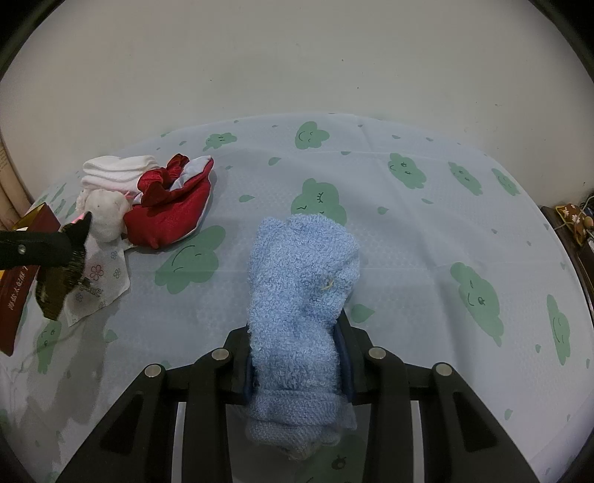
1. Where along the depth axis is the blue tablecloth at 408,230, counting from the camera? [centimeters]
14.6
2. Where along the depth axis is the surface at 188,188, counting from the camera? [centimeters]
15.7
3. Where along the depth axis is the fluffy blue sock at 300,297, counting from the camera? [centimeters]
9.5
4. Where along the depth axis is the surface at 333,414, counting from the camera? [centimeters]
7.2
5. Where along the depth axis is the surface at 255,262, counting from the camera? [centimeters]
10.8
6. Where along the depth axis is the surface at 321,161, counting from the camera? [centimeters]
20.6
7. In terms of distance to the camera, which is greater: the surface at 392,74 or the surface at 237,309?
surface at 392,74
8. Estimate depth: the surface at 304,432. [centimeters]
6.7
